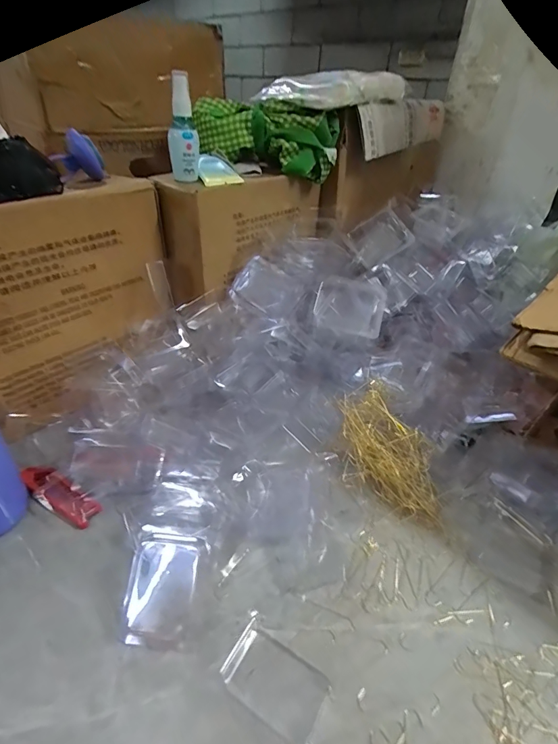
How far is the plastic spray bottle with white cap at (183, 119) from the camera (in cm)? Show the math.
Endpoints: (183, 70), (183, 182)
True size ≈ 14.2 cm
Apparent size = 182 - 70 = 112 px
Focal length ≈ 410 px
Depth = focal length * true size / apparent size = 410 * 14.2 / 112 = 52.0 cm
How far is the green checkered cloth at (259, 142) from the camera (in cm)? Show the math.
Endpoints: (193, 122), (337, 148)
True size ≈ 22.3 cm
Apparent size = sqrt((337 - 193)^2 + (148 - 122)^2) = 146 px
Depth = focal length * true size / apparent size = 410 * 22.3 / 146 = 62.6 cm
